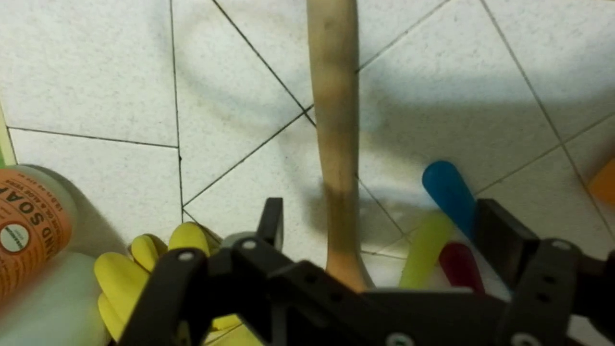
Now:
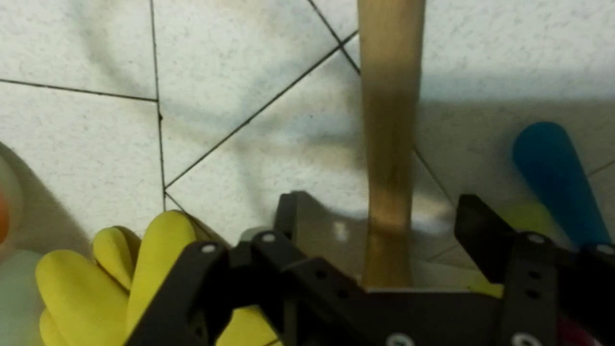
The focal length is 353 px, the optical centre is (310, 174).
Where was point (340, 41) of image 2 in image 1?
[304, 109]
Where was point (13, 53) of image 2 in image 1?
[75, 116]
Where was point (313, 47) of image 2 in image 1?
[286, 113]
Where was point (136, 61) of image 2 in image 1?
[164, 121]
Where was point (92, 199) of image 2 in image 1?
[129, 215]
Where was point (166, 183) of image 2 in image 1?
[184, 203]
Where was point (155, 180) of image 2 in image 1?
[176, 201]
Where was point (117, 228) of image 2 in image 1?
[147, 236]
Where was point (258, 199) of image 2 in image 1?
[251, 213]
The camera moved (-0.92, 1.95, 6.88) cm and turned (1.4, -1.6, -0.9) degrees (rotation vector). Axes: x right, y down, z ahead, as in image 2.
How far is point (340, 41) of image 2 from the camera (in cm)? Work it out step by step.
In image 1: (304, 109)
Lens distortion: small
Corrected for the turn = (304, 109) rotated by (-1.4, 1.6, 0.9) degrees = (315, 118)
Shift in y = 118 - 41 = 77 px
Pixels from centre = 118 - 174 = -56 px
Depth = (focal length * move down - pixels from centre * move ahead) / shift = (353 * 1.95 - (-56) * 6.88) / 77 = (688.35 - (-385.28)) / 77 = 1073.63 / 77 = 13.9 cm
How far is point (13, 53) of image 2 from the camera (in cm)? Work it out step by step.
In image 1: (75, 116)
Lens distortion: small
Corrected for the turn = (75, 116) rotated by (-1.4, 1.6, 0.9) degrees = (91, 122)
Shift in x = 91 - 13 = 78 px
Pixels from centre = 91 - 310 = -219 px
Depth = (focal length * move right - pixels from centre * move ahead) / shift = (353 * (-0.92) - (-219) * 6.88) / 78 = (-324.76 - (-1506.72)) / 78 = 1181.96 / 78 = 15.2 cm
